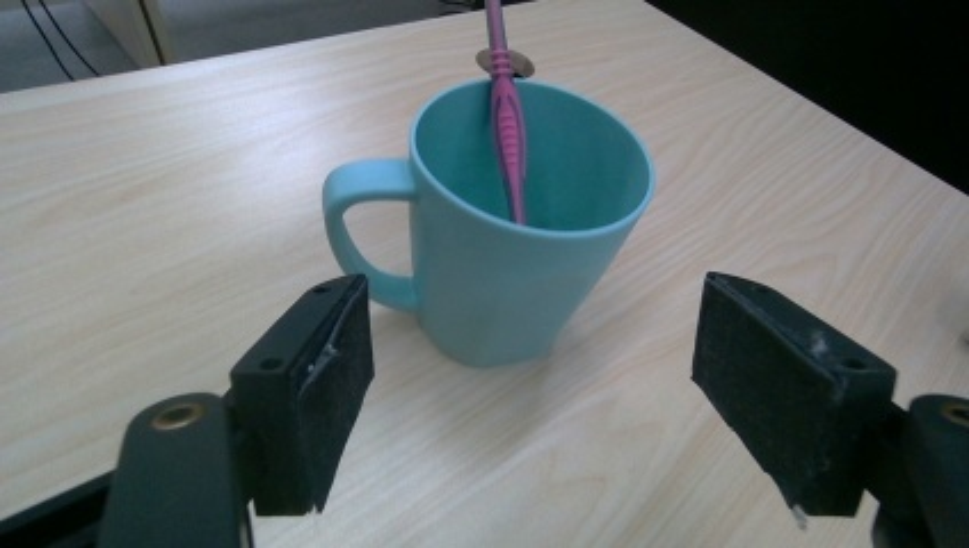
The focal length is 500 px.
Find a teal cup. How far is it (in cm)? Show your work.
Location: (503, 279)
Edge pixels: (409, 151), (595, 280)
Size in the image = √((595 - 409)² + (280 - 151)²) = 226 px
Actual size ≈ 7.8 cm
Distance from the camera = focal length × actual size / size in the image = 500 × 7.8 / 226 = 17.3 cm
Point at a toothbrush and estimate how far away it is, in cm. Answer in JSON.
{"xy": [506, 103], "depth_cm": 19.3}
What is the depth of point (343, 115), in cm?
32.9
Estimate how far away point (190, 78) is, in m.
0.325
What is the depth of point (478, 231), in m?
0.151
